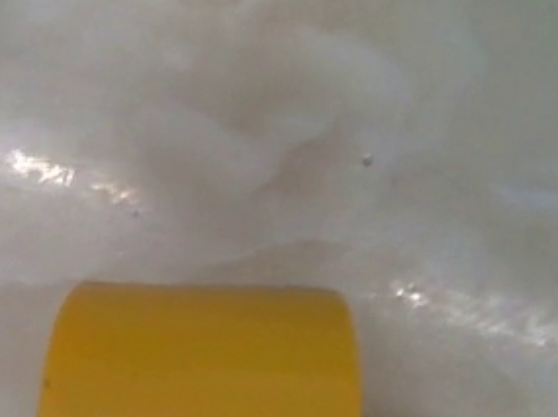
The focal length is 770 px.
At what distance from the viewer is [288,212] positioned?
0.296 feet

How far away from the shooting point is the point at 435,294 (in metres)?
0.09

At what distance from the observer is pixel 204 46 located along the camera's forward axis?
0.293ft

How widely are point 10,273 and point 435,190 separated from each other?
0.05 m

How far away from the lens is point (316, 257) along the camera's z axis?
91mm

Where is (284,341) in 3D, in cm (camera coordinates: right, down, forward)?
(0.1, 1.4, 7.9)

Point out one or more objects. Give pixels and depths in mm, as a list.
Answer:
- orange-yellow lego (196, 402): 73 mm

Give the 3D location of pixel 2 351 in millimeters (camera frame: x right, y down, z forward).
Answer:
(-33, 17, 89)

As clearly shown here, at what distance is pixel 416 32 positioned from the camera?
91mm

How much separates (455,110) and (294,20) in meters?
0.02

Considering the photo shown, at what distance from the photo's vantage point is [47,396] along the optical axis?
7.3 centimetres

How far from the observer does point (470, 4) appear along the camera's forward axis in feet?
0.30

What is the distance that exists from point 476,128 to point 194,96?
32mm

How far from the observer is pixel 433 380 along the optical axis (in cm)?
9.2

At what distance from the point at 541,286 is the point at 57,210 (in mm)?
57
